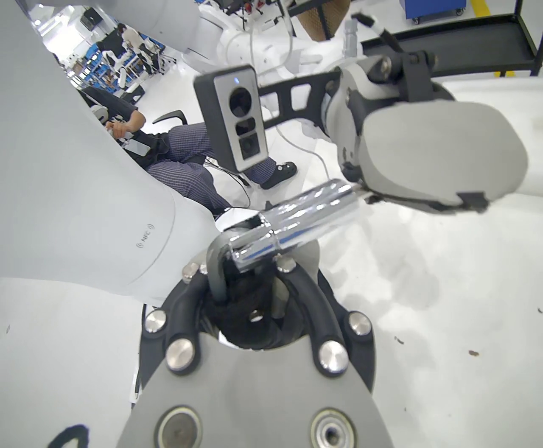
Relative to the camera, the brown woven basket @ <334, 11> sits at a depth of 939 mm.
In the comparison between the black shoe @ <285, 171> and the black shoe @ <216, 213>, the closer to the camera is the black shoe @ <216, 213>.
